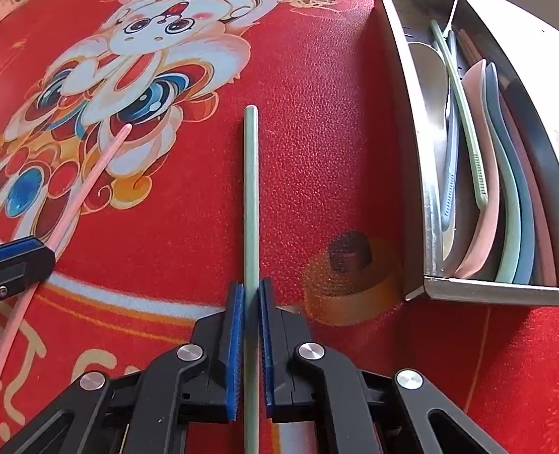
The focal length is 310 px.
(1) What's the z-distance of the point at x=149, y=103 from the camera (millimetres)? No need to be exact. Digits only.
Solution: 181
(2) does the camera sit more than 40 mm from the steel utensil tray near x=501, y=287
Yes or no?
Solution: Yes
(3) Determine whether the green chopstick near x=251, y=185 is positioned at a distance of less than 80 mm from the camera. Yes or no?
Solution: No
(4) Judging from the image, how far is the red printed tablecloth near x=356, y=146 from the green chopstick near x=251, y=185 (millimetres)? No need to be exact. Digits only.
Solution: 62
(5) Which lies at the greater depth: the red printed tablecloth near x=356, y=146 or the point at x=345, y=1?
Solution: point at x=345, y=1
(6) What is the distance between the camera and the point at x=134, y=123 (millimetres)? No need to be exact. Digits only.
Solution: 174
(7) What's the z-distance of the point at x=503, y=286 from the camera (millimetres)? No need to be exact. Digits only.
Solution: 86
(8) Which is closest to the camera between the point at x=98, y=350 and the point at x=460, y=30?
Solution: point at x=98, y=350
